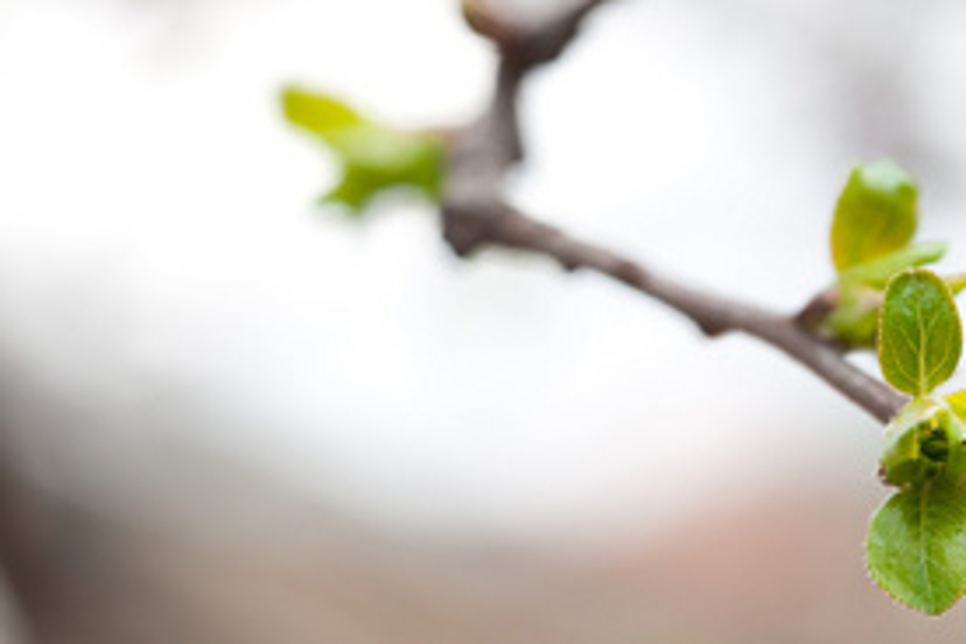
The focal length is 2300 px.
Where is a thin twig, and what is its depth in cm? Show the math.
Pixel: (670, 295)
Endpoints: (446, 204), (904, 397)
Size in the image = √((904 − 446)² + (397 − 204)²) = 497 px
Physical size ≈ 5.2 cm
Depth = focal length × physical size ÷ size in the image = 2300 × 5.2 ÷ 497 = 24.1 cm
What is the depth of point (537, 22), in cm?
29.3
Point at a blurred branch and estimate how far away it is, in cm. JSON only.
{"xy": [565, 26], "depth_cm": 29.0}
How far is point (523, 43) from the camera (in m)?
0.291
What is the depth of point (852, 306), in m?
0.243
